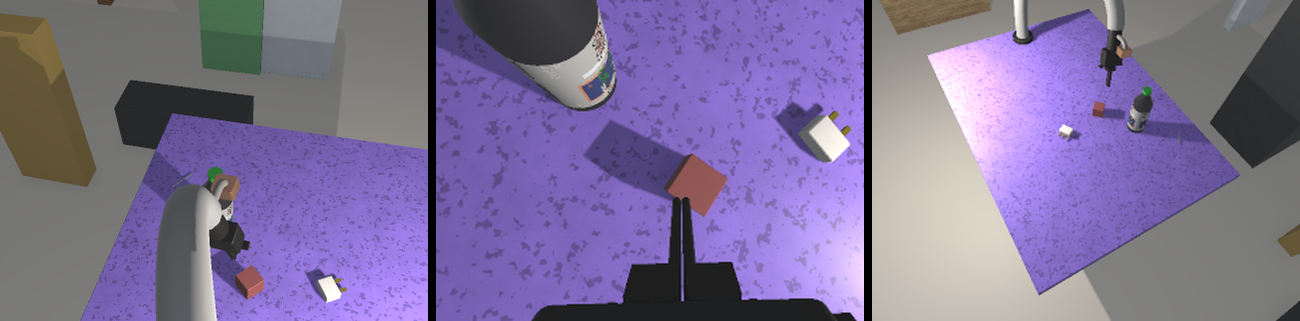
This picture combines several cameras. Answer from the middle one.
The Euclidean distance from the charger @ (825, 137) to the block @ (695, 183) measures 15.6 centimeters.
The distance between the lens and the block @ (695, 183) is 23.4 centimeters.
The distance from the camera to the charger @ (825, 137) is 26.0 centimeters.
From the viewpoint of this photo, point (525, 200) is 27.1 centimeters away.
Point (456, 216) has a depth from the camera of 26.9 centimeters.
Measured in 3D, the distance from point (795, 48) to point (525, 200) is 33.4 centimeters.
Taking depth into account, point (691, 148) and point (709, 239) are 9.6 centimeters apart.
